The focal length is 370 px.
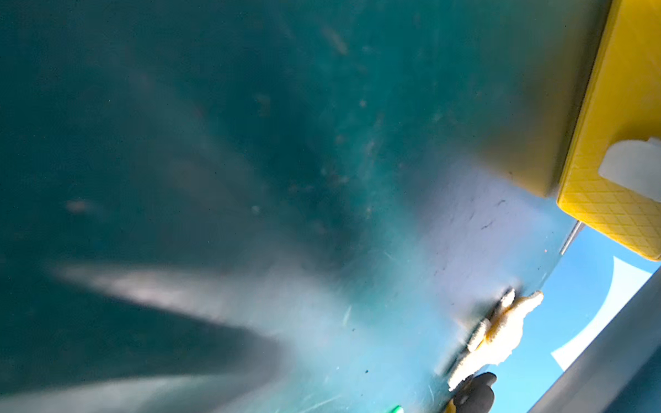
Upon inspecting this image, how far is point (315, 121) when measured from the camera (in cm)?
6.1

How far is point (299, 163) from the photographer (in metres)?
0.064

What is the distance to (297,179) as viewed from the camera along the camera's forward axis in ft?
0.215

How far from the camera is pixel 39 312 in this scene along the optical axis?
0.049 metres

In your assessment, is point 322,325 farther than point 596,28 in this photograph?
No

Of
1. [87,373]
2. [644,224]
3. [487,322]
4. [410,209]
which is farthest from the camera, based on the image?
[487,322]

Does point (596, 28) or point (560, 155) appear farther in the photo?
point (560, 155)

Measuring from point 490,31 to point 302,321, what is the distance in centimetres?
7.7

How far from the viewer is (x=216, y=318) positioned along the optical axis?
2.80 inches

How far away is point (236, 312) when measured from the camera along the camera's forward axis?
7.4cm

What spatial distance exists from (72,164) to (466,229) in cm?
13.5

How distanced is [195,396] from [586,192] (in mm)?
202

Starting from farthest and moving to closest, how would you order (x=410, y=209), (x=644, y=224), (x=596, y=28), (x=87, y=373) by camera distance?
(x=644, y=224) > (x=596, y=28) > (x=410, y=209) > (x=87, y=373)

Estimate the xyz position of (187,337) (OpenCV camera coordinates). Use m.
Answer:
(-0.024, 0.021, 0.069)

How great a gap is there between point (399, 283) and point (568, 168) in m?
0.130

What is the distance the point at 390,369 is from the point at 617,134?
0.143 meters

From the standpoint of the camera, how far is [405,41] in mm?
63

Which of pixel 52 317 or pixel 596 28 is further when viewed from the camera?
pixel 596 28

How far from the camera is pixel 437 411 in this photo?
1.297 ft

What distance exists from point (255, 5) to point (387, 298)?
100 millimetres

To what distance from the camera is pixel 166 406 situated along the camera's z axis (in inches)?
2.95

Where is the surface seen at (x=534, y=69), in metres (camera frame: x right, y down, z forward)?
(0.065, -0.041, 0.109)

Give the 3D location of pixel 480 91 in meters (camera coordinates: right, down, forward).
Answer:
(0.039, -0.028, 0.091)
